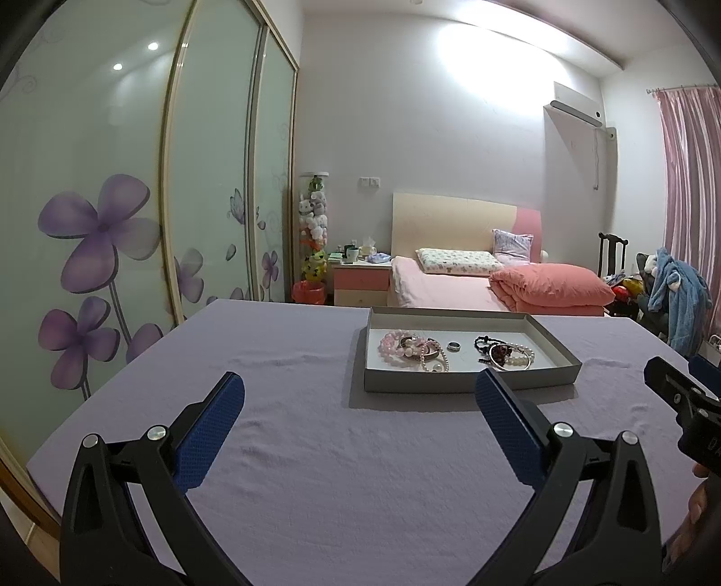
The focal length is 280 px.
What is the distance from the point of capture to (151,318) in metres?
0.703

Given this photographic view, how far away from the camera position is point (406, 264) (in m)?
2.161

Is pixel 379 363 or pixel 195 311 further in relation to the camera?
pixel 195 311

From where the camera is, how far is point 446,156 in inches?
83.55

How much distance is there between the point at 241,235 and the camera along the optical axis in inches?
57.68

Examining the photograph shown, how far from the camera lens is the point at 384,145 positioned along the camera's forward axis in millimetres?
2123

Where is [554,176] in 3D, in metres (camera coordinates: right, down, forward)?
(1.945, -1.154, 2.086)

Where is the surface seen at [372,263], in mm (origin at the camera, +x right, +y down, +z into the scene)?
(100, -232, 2150)

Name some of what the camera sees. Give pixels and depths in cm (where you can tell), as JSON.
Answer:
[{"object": "pearl bracelet", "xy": [523, 355]}, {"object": "small ring", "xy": [453, 346]}, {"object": "counter", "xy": [315, 473], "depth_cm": 20.7}, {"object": "grey shallow tray", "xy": [464, 384], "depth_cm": 31.1}, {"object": "dark bead bracelet", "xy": [492, 346]}]

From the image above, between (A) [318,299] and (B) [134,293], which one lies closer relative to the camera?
(B) [134,293]

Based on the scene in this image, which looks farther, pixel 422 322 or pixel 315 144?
pixel 315 144

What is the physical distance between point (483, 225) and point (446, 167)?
59.7cm

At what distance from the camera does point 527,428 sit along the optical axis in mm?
64

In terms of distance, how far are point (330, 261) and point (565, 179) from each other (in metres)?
2.496

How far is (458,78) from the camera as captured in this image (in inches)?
73.37

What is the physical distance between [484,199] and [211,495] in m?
2.606

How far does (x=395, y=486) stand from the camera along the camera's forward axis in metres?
0.197

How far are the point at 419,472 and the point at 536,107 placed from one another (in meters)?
3.110
